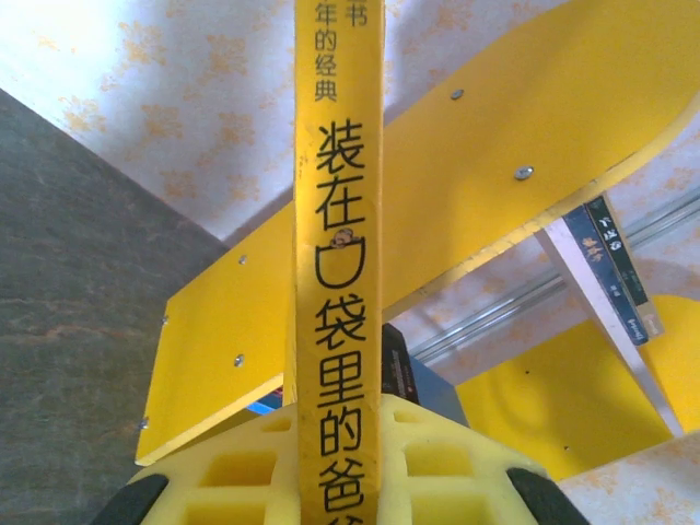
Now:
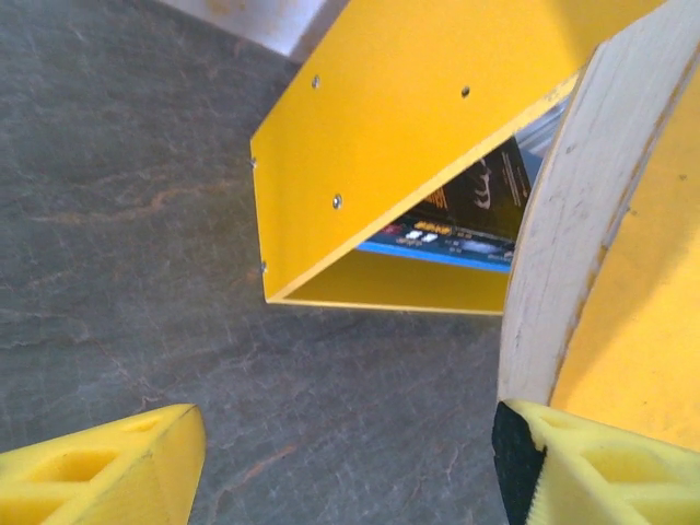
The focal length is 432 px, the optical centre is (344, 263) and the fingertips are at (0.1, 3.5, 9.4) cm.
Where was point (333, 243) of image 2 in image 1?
[223, 401]
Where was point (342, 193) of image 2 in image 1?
[246, 353]
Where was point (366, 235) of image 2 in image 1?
[257, 396]
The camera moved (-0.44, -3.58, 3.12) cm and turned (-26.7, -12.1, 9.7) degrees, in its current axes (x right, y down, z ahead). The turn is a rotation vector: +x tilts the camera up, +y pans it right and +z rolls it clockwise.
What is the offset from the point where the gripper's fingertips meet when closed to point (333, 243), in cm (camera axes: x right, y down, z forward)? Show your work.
Match in image 1: (223, 401)
Lens distortion: small
Without the rotation = (223, 401) rotated by (26.7, 12.1, -9.7) degrees = (328, 203)
Shift in y = 203 − 243 = -40 px
Pixels from centre = 203 − 263 = -60 px
Depth = (focal length × move down − pixels from centre × move ahead) ÷ shift = (432 × (-3.58) − (-60) × 3.12) ÷ (-40) = (-1546.56 − (-187.2)) ÷ (-40) = -1359.36 ÷ (-40) = 34.0 cm
Right of the camera = (x − centre x) × depth ÷ focal length = (333 − 344) × 34.0 ÷ 432 = -0.9 cm
Down from the camera = (y − centre y) × depth ÷ focal length = (243 − 263) × 34.0 ÷ 432 = -1.6 cm
From the fingertips = (right, down, depth) − fingertips = (-0.9, -1.6, 34.0) − (0.1, 3.5, 9.4) = (-1.0, -5.1, 24.6) cm
Would the fingertips close on that exact spot? no
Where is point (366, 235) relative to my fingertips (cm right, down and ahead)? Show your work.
Match in image 1: (257, 396)
Lens distortion: small
Without the rotation = (257, 396) rotated by (26.7, 12.1, -9.7) degrees = (357, 194)
Shift in y = 194 − 235 = -41 px
Pixels from centre = 194 − 263 = -69 px
Depth = (focal length × move down − pixels from centre × move ahead) ÷ shift = (432 × (-3.58) − (-69) × 3.12) ÷ (-41) = (-1546.56 − (-215.28)) ÷ (-41) = -1331.28 ÷ (-41) = 32.5 cm
Right of the camera = (x − centre x) × depth ÷ focal length = (366 − 344) × 32.5 ÷ 432 = 1.7 cm
Down from the camera = (y − centre y) × depth ÷ focal length = (235 − 263) × 32.5 ÷ 432 = -2.1 cm
From the fingertips = (right, down, depth) − fingertips = (1.7, -2.1, 32.5) − (0.1, 3.5, 9.4) = (1.6, -5.6, 23.1) cm
Would the fingertips close on that exact spot? no
